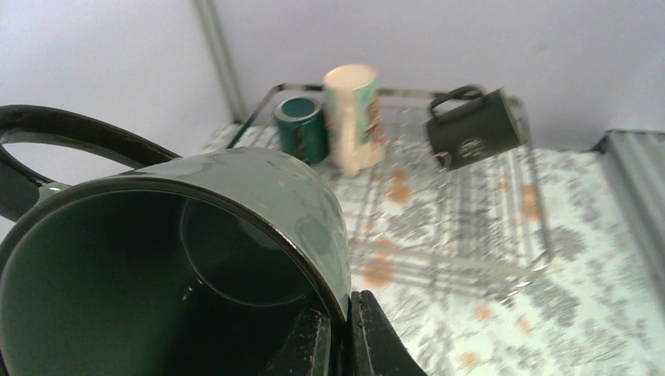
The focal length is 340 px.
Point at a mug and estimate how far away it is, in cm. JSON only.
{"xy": [354, 121], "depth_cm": 48.3}
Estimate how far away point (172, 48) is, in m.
0.564
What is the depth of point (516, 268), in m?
0.427
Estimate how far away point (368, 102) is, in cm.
47.7
